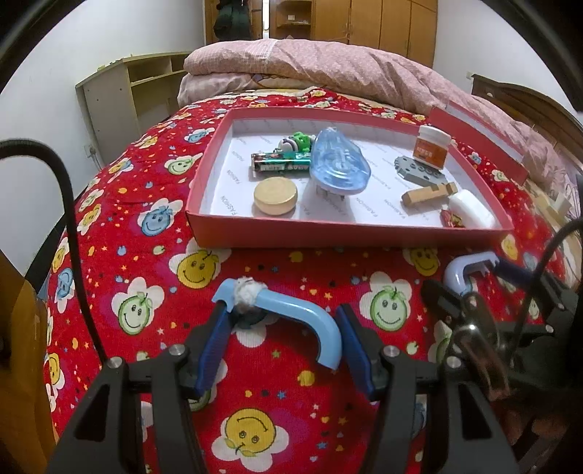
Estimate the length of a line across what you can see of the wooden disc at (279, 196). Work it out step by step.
Real size ≈ 3.0 cm
Edges: (253, 196), (297, 196)
Apparent size = 297 - 253 = 44 px
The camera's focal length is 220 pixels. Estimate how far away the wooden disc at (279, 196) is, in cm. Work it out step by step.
Depth = focal length × real size / apparent size = 220 × 3.0 / 44 = 15.0 cm
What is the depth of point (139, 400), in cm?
6.1
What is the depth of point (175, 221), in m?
0.153
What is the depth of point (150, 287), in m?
0.125
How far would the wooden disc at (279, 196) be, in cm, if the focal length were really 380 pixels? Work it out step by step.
Depth = focal length × real size / apparent size = 380 × 3.0 / 44 = 25.9 cm
